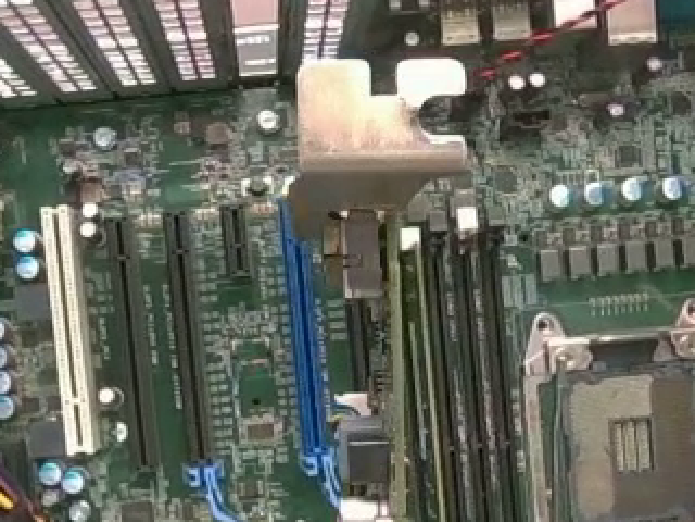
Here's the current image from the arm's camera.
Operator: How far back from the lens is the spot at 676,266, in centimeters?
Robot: ~31.7 cm
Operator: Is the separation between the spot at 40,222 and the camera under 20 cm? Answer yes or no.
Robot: no
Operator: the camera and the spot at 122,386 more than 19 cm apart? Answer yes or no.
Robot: yes
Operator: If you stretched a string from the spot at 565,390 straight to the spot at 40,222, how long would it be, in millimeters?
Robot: ~198 mm
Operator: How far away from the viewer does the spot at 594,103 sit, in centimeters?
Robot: ~32.2 cm
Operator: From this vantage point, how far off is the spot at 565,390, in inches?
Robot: ~12.2 in
